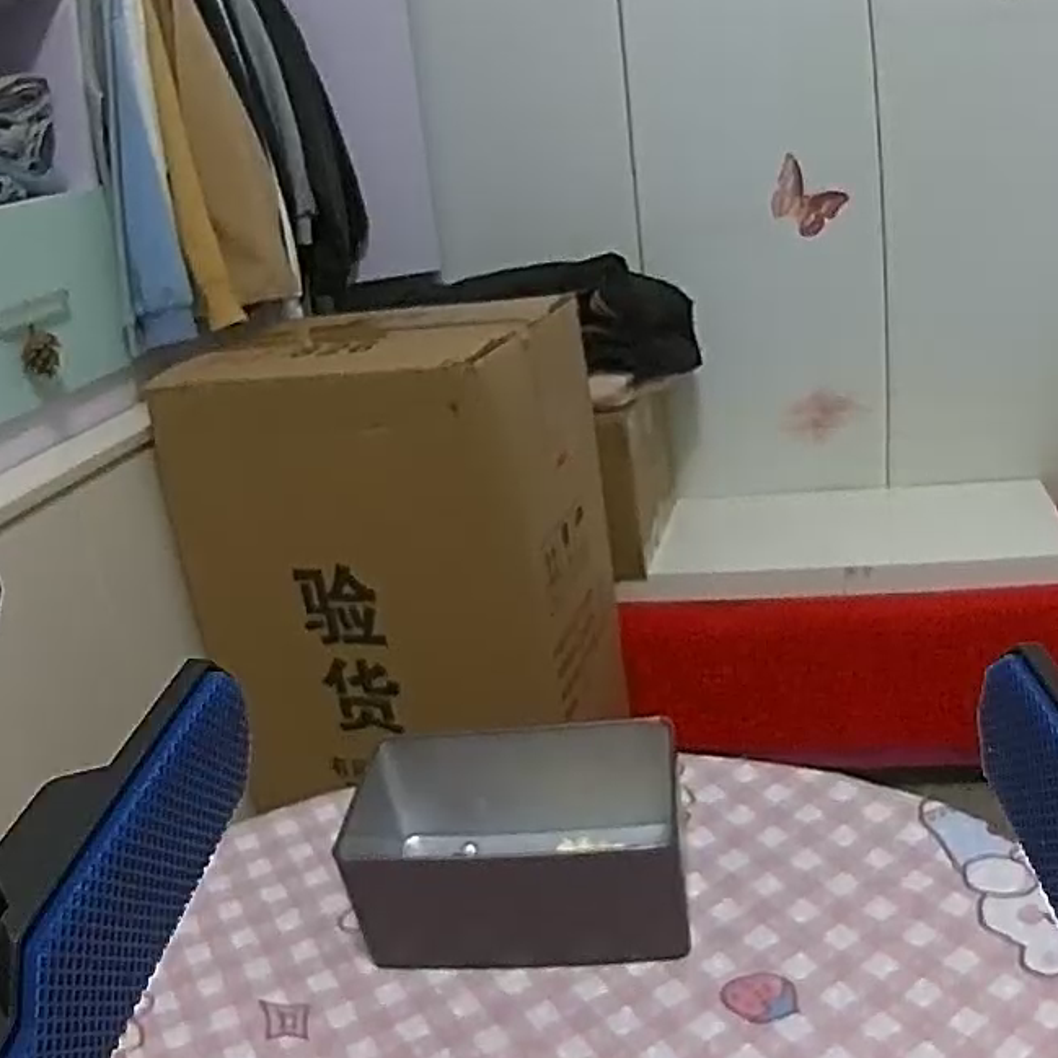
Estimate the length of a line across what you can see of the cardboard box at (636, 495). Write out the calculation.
True size: about 28.8 cm
Endpoints: (634, 386), (638, 580)
Apparent size = sqrt((638 - 634)^2 + (580 - 386)^2) = 194 px
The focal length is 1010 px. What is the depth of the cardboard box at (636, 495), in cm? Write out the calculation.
Depth = focal length * true size / apparent size = 1010 * 28.8 / 194 = 149.9 cm
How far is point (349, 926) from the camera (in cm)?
42.7
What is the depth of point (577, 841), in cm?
47.4
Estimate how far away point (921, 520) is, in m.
1.547
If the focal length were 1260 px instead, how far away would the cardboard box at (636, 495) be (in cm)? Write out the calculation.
Depth = focal length * true size / apparent size = 1260 * 28.8 / 194 = 187.1 cm
